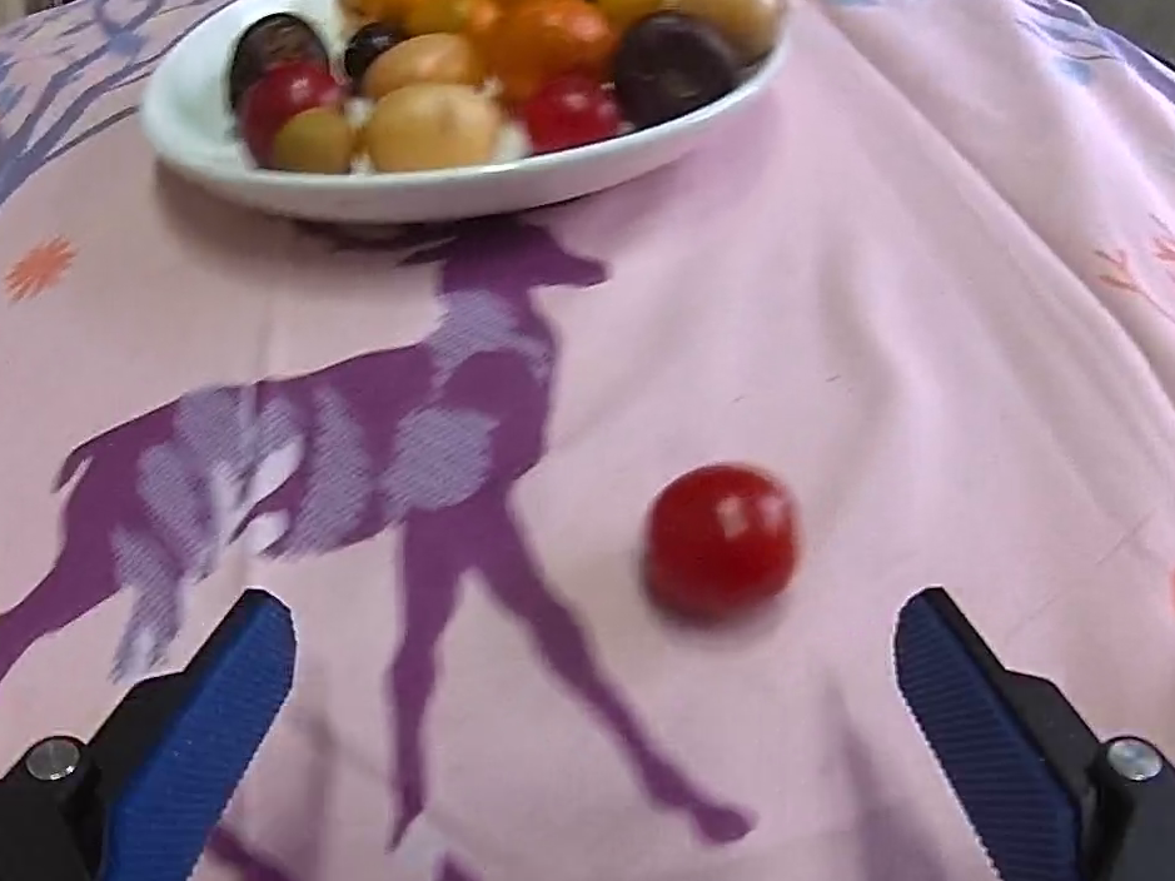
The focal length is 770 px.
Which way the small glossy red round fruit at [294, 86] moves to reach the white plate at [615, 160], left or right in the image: right.
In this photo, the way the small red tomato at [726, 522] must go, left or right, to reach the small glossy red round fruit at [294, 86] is left.
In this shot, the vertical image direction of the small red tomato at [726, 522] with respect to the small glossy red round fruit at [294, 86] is down.
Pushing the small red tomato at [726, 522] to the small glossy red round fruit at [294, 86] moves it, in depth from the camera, farther
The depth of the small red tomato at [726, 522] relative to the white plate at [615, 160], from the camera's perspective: closer.
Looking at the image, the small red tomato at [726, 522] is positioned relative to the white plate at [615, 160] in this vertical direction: down.
